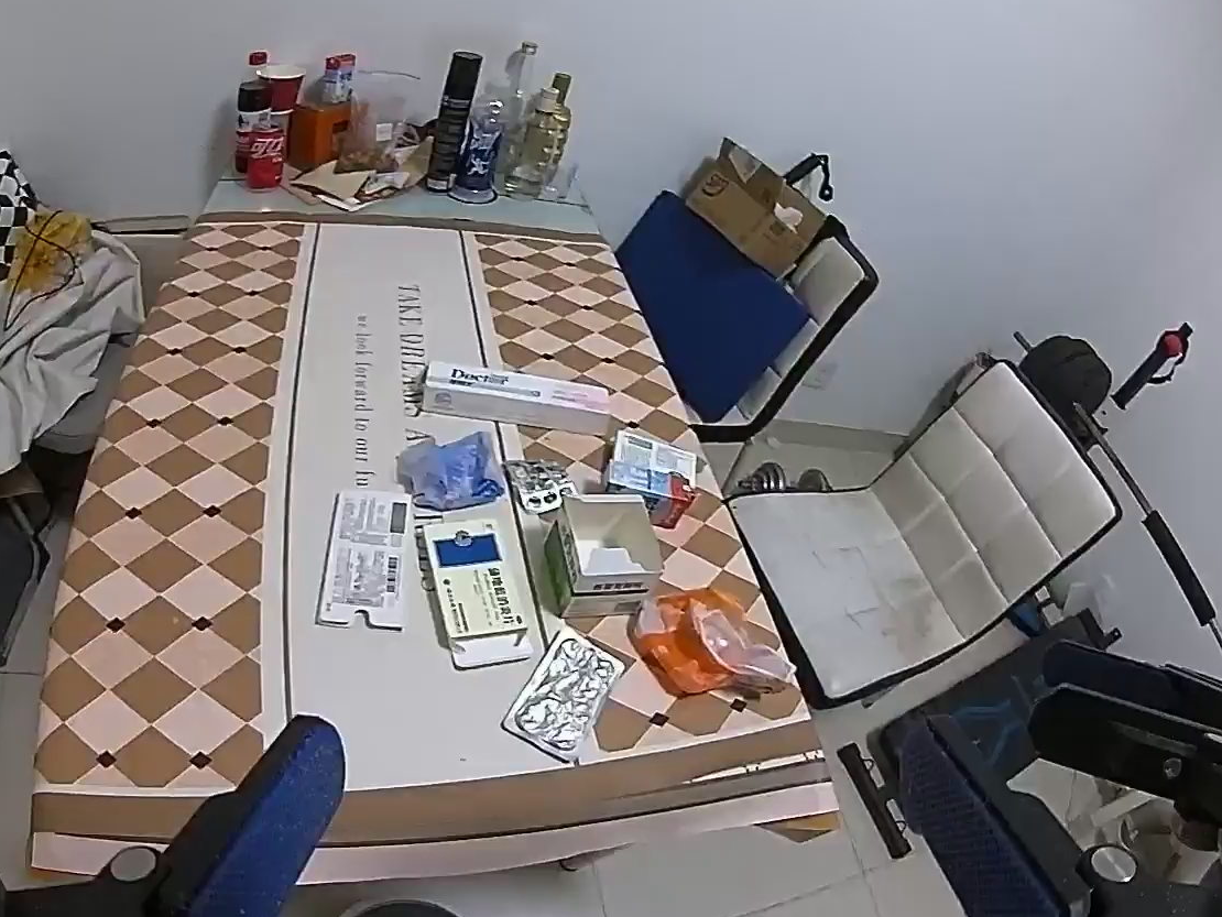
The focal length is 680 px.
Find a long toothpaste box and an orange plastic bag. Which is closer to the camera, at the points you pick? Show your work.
Long toothpaste box: pixel (489, 393), depth ≈ 69.8 cm
Orange plastic bag: pixel (690, 637), depth ≈ 58.0 cm
Comparison: 58.0 < 69.8
Answer: orange plastic bag
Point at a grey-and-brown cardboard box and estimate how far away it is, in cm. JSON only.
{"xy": [739, 195], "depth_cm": 114.4}
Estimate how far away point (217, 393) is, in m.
0.62
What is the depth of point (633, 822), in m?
0.50
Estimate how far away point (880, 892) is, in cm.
123.0
